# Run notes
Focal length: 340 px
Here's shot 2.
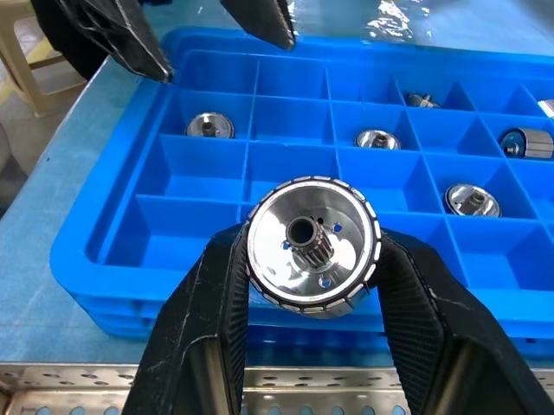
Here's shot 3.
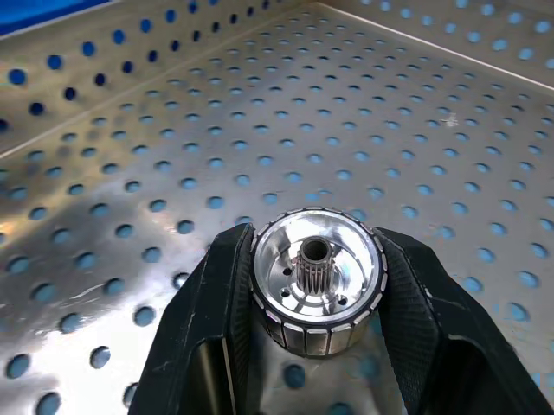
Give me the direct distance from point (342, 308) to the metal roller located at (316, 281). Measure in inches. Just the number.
0.4
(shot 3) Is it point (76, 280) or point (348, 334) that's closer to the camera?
point (348, 334)
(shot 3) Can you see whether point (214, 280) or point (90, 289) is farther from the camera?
point (90, 289)
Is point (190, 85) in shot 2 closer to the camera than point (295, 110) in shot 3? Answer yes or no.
No
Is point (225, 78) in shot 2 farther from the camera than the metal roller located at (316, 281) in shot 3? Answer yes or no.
Yes
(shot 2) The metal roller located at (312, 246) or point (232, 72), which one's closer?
metal roller located at (312, 246)
